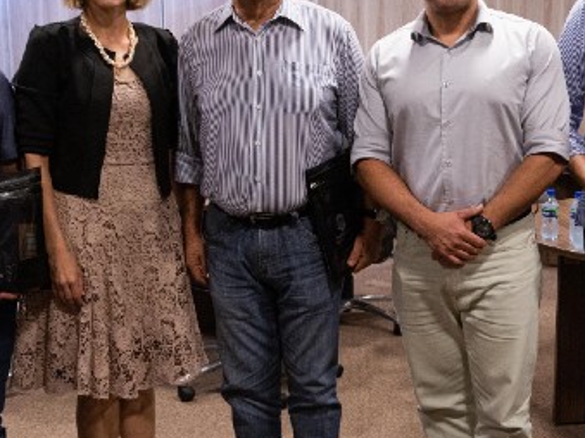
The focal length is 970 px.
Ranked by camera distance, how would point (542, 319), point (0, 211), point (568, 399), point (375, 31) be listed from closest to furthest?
point (0, 211)
point (568, 399)
point (542, 319)
point (375, 31)

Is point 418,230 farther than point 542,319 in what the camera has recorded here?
No

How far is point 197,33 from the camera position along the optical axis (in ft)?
7.64

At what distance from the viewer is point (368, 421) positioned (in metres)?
3.36

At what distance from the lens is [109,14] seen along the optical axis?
7.42 feet

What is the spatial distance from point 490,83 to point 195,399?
6.79 ft

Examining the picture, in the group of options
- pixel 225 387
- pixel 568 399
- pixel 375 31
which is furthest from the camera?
pixel 375 31

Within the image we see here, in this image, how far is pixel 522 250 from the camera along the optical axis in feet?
6.78

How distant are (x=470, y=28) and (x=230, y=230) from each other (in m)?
0.74

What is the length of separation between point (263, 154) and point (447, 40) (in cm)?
50

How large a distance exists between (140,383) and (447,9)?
3.70 ft

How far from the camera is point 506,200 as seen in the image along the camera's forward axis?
2002mm

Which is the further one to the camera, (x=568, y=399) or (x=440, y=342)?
(x=568, y=399)

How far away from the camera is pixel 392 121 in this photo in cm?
212

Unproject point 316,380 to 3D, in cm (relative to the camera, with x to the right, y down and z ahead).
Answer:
(6, 39, 237)

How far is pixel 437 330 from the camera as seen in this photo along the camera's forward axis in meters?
2.15

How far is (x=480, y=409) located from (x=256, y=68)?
0.93 meters

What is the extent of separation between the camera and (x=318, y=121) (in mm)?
2264

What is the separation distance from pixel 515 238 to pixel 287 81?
2.07ft

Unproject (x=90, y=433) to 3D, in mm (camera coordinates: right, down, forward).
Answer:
(-483, 521, 2407)

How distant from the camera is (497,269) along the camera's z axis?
2.05m

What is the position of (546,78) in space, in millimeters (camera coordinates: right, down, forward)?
(541, -301, 2023)

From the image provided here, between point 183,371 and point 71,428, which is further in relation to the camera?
point 71,428
